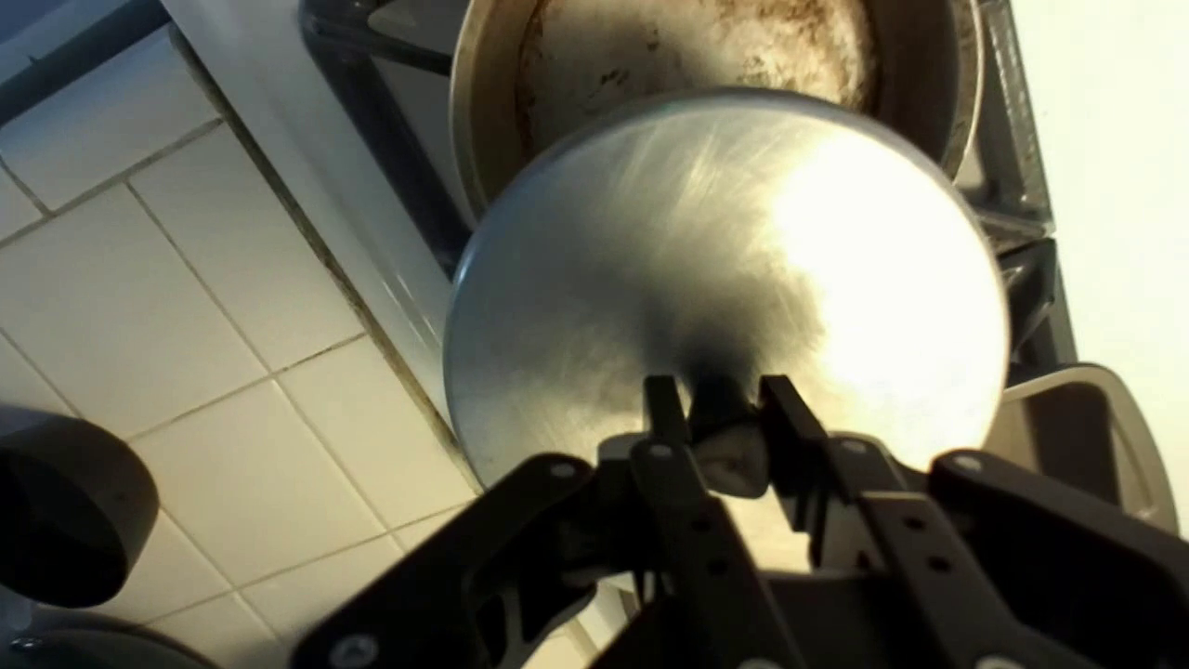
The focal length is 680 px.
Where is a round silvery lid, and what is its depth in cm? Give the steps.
Position in the image: (737, 240)
Edges: (455, 292), (998, 271)
Size in the image = √((998 − 455)² + (292 − 271)²) = 543 px
Actual size ≈ 14.3 cm
Depth = focal length × actual size ÷ size in the image = 680 × 14.3 ÷ 543 = 17.9 cm
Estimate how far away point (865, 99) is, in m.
0.259
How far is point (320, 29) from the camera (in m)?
0.278
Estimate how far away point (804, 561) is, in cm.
20.3
